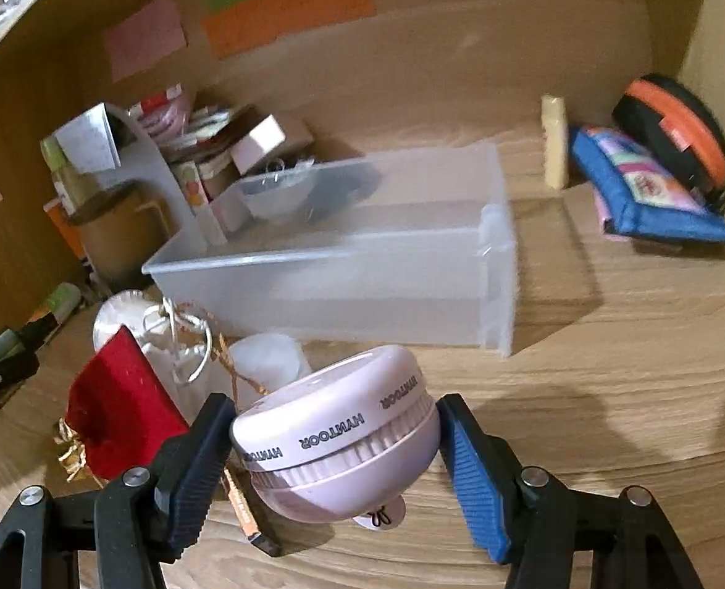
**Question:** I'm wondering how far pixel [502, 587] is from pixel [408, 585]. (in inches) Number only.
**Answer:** 1.6

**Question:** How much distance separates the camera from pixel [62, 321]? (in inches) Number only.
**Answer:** 14.6

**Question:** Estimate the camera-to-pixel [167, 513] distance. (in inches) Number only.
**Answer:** 2.3

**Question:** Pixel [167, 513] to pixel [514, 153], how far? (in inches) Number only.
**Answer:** 18.1

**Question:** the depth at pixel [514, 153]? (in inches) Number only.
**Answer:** 15.9

